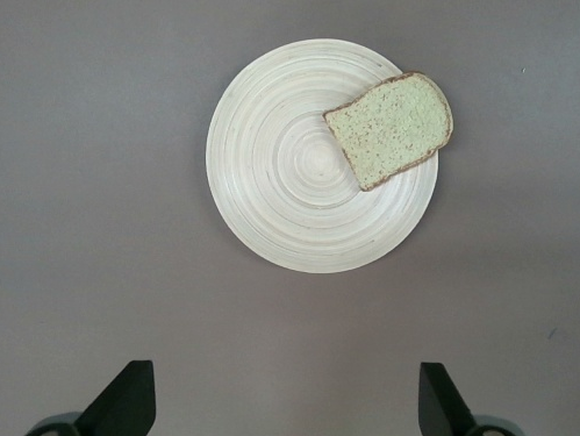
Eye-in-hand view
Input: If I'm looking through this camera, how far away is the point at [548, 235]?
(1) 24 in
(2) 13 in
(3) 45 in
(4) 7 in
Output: 1
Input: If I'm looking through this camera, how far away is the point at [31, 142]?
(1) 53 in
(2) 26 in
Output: 2
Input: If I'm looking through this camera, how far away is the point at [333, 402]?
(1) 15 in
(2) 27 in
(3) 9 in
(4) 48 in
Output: 2
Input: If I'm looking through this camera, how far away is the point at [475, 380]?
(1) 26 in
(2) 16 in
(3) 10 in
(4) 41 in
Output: 1
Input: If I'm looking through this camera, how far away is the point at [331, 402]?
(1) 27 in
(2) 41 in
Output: 1
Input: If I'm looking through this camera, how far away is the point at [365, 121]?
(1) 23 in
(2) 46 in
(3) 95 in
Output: 1
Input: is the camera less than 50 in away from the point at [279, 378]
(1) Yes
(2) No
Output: 1
